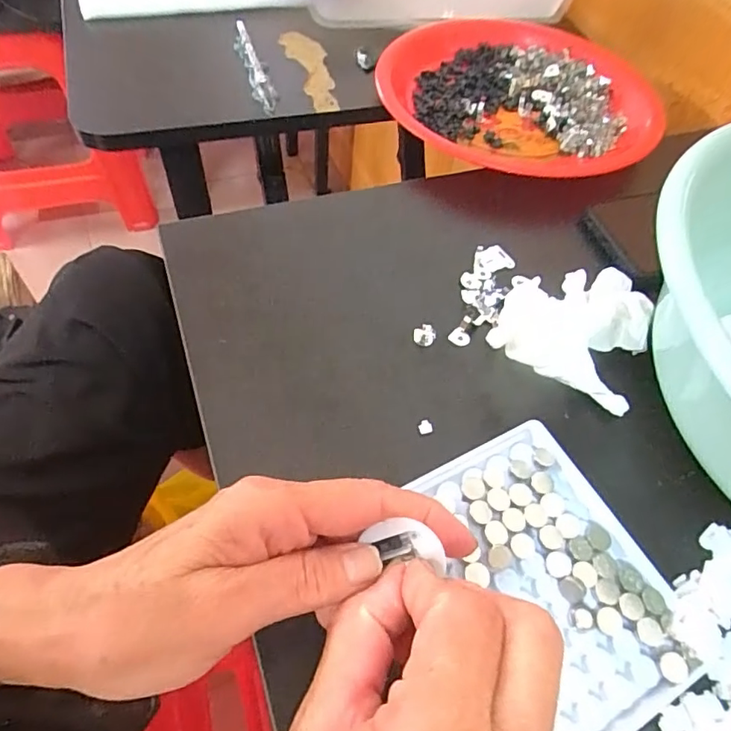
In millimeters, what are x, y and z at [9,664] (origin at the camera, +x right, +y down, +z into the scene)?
(-114, 96, 173)

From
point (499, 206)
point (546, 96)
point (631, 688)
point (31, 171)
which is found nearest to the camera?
point (631, 688)

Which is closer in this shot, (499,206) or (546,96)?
(499,206)

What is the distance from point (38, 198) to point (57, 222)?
0.346 feet

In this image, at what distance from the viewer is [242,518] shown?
0.178 metres

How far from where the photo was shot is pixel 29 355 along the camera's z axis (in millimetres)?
315

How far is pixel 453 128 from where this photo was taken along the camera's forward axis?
1.429 ft

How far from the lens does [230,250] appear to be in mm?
346

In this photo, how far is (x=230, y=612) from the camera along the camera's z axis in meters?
0.163

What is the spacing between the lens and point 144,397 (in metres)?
0.323

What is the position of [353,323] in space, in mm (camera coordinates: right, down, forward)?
(-7, -25, 326)

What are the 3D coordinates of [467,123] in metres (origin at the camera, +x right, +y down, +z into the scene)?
(0.083, -0.198, 0.442)

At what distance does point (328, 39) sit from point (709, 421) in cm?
45.3

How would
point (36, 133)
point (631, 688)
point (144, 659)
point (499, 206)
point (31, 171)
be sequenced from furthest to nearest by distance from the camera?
point (36, 133), point (31, 171), point (499, 206), point (631, 688), point (144, 659)

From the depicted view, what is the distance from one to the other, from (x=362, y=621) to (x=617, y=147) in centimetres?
41.4

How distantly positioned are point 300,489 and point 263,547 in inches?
0.91

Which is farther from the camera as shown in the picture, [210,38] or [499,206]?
[210,38]

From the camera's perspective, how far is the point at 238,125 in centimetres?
43.3

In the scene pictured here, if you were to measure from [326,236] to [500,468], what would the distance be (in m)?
0.189

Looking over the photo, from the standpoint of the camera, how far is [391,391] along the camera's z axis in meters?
0.305

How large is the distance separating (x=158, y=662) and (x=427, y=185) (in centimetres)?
35.2

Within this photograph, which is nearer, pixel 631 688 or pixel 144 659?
pixel 144 659

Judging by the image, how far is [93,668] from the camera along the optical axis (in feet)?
0.529
